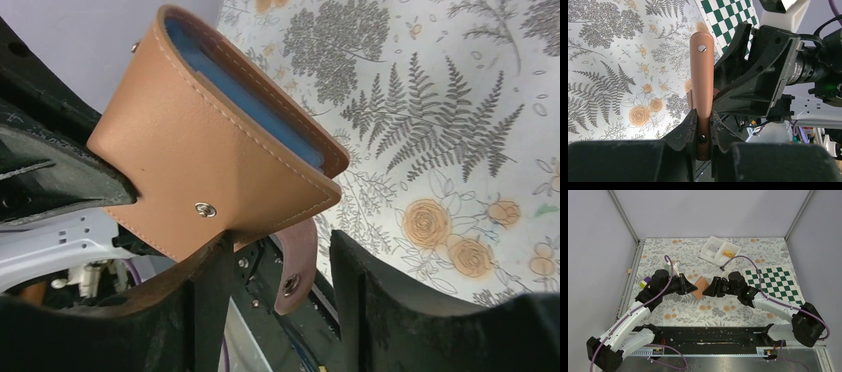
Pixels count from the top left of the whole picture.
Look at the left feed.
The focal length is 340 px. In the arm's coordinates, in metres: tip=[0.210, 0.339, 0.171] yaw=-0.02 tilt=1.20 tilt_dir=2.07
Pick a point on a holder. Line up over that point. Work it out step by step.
Holder: at (206, 150)
Spot straight below the gripper: (459, 226)
Gap right in the image ≈ 0.021 m (measured in the arm's xy plane; from this camera angle, the point appears left of the landing spot)
Gap up in the image ≈ 0.029 m
Image right, in the arm's axes = (cos(yaw), sin(yaw)) = (cos(-0.02), sin(-0.02)) = (1.000, -0.020)
Image up, in the arm's axes = (-sin(yaw), cos(yaw)) = (0.020, 1.000)
Move = gap right · image right + gap up · image up = 0.021 · (1.000, -0.020) + 0.029 · (0.020, 1.000) = (0.022, 0.029) m
Target = tip + move = (0.210, 0.339) + (0.022, 0.029) = (0.232, 0.368) m
Distance to move = √(0.022² + 0.029²) = 0.036 m
Lined up before the move (within 0.02 m)? 0.036 ≥ 0.02, so no
